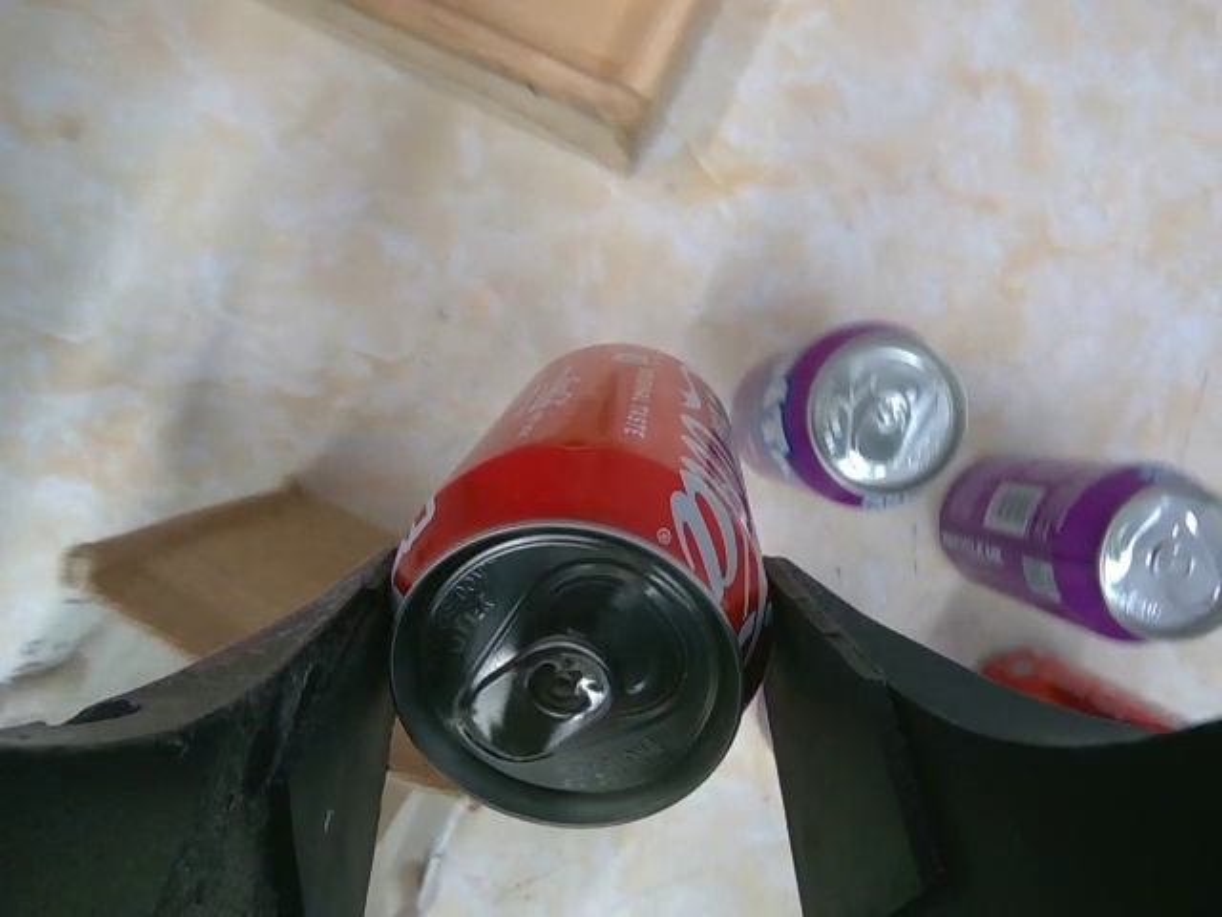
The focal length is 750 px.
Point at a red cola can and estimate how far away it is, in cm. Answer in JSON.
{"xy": [579, 648], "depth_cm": 10.8}
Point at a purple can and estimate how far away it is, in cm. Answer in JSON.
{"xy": [1110, 545], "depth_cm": 25.0}
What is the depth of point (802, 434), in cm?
24.9
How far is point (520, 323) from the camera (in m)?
0.355
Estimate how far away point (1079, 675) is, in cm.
32.2
